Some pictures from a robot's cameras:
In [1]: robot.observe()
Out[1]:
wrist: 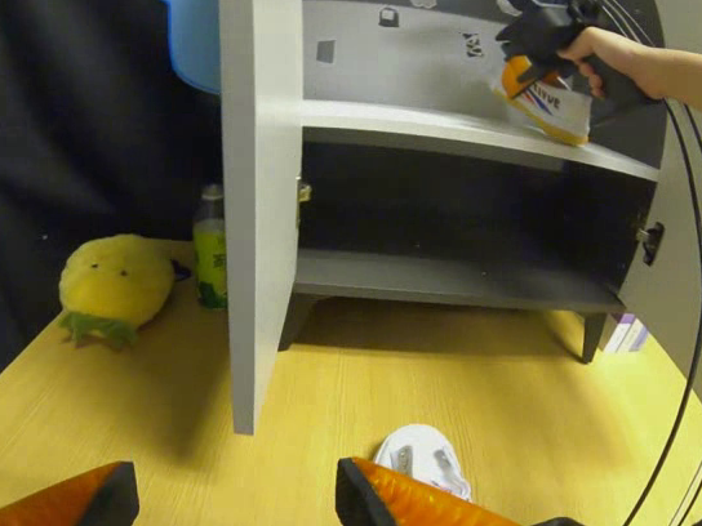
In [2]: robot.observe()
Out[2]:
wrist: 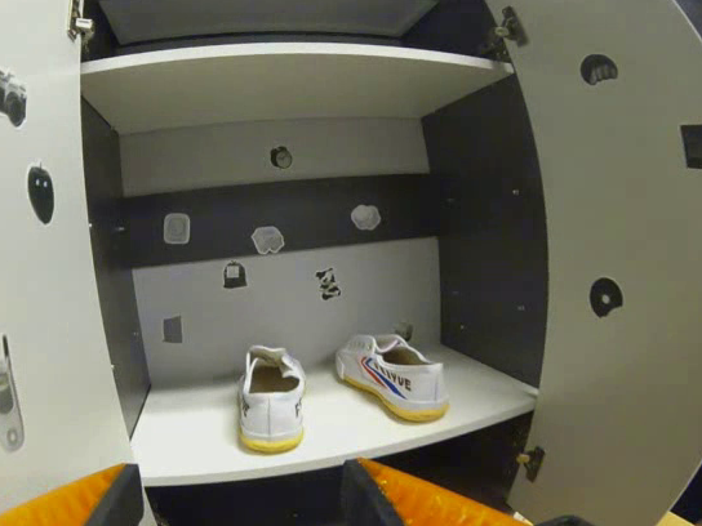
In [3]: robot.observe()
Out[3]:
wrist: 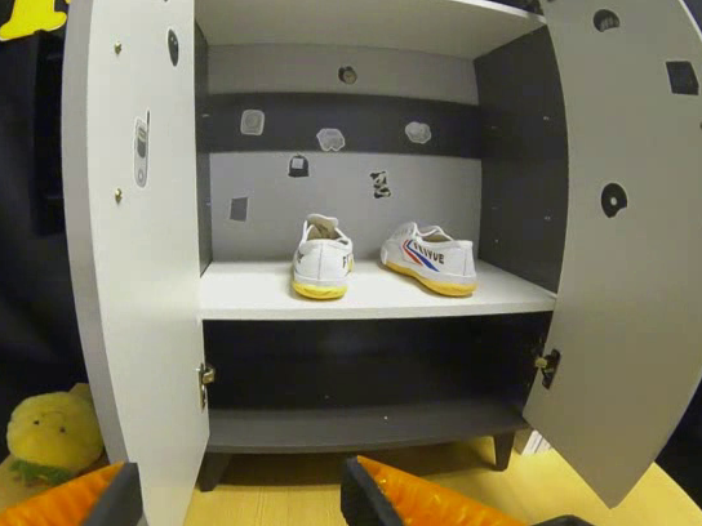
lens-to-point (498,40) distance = 0.586 m
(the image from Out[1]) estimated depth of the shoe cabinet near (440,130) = 0.402 m
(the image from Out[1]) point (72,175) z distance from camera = 0.711 m
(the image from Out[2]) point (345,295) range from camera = 0.654 m
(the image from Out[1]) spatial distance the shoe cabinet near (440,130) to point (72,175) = 0.745 m
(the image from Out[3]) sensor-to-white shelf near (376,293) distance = 0.525 m
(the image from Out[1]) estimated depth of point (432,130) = 0.402 m
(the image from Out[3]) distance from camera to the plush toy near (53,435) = 0.431 m
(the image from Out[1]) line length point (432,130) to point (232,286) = 0.308 m
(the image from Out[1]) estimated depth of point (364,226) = 0.625 m
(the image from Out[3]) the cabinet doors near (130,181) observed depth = 0.214 m
